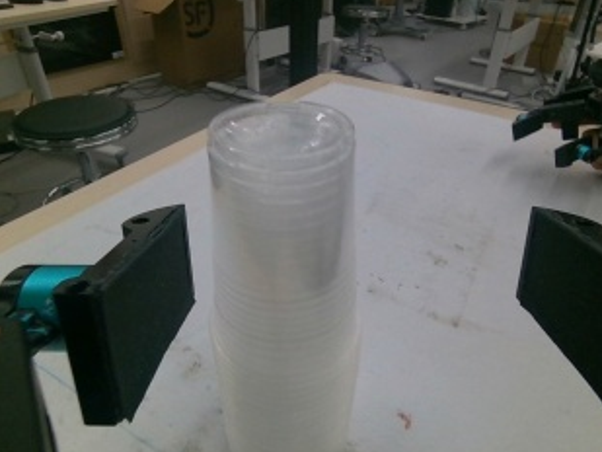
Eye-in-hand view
Give the range difference of the spot at pixel (88, 234) relative to the spot at pixel (384, 414). -> 0.140 metres
Checking: how far is the cardboard box at (197, 28) from the spot at pixel (384, 414)? -> 2.663 metres
please estimate depth for the spot at pixel (400, 254) -> 0.383 metres
